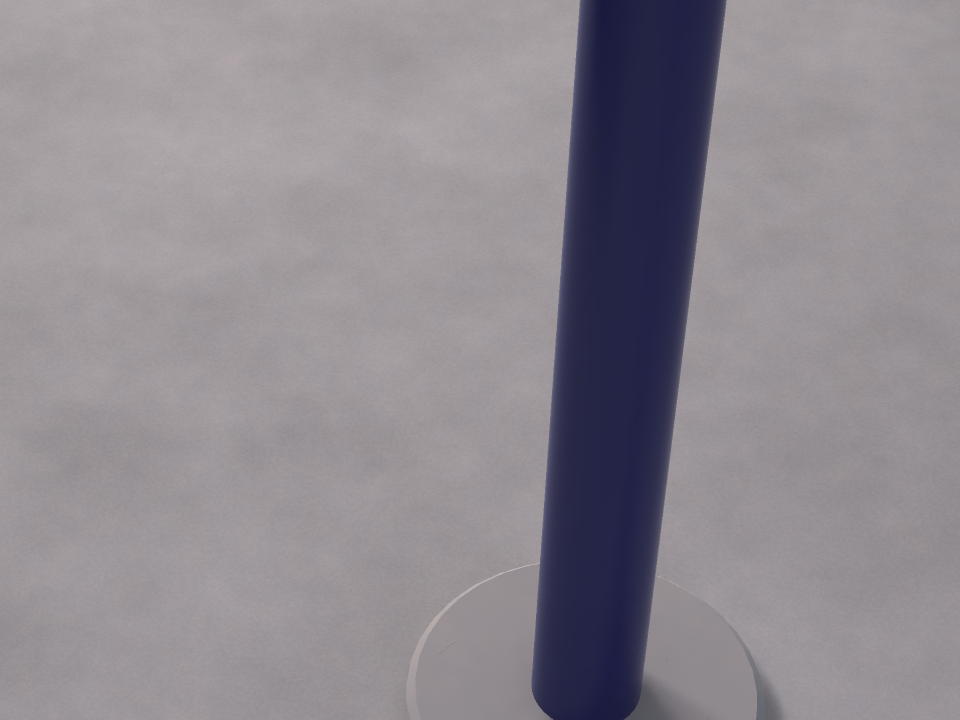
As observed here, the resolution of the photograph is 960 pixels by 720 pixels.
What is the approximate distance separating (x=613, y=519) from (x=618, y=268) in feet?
0.218

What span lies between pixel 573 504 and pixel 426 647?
7.9cm

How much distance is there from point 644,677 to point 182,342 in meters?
0.173

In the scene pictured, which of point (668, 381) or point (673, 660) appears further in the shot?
point (673, 660)

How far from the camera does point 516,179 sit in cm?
65.6

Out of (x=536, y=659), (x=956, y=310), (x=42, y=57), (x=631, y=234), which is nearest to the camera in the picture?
(x=631, y=234)

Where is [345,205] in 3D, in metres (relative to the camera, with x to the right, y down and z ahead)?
(-0.040, -0.046, 0.644)

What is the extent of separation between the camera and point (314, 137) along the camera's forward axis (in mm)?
669

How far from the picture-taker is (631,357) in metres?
0.413

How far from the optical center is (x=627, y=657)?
18.71 inches

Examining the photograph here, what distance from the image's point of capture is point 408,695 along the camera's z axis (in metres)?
0.496

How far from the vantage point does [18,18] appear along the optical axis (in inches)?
28.13

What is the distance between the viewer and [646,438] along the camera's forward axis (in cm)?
42.9

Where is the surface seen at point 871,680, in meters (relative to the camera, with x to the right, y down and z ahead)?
(0.093, 0.076, 0.512)

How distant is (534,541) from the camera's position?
1.780 feet

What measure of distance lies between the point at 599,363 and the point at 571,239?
0.088 ft

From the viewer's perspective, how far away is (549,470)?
0.447 metres

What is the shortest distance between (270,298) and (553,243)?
0.086 meters

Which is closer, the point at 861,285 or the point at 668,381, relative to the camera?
the point at 668,381

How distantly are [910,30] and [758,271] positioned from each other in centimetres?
14.6

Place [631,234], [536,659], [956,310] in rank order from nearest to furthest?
[631,234], [536,659], [956,310]

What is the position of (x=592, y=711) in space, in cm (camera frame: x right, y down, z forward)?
(2.5, 7.9, 48.4)
